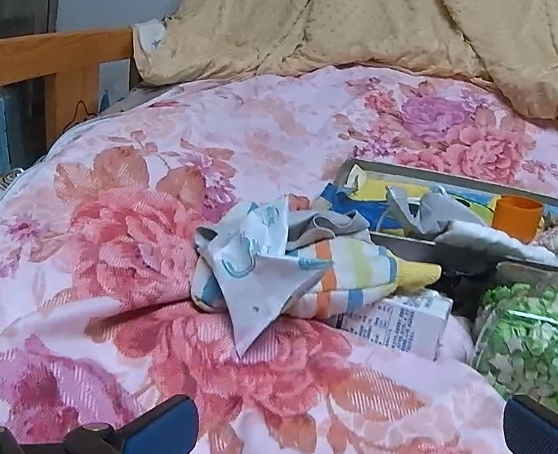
> Find the depth of the surface at (211, 437).
a) 21.6 cm b) 43.8 cm
a) 21.6 cm
> How far back from the lens is the surface at (192, 133)?
a) 232.9 cm b) 48.2 cm c) 105.9 cm
b) 48.2 cm
> closer to camera: the surface at (492, 428) or the surface at (517, 0)?
a) the surface at (517, 0) b) the surface at (492, 428)
b) the surface at (492, 428)
> Answer this for the image: the surface at (543, 287) closer to the camera than the surface at (190, 84)?
a) Yes b) No
a) Yes
> Distance of the surface at (459, 372) from the lens?
a) 13.0 cm b) 28.0 cm
b) 28.0 cm
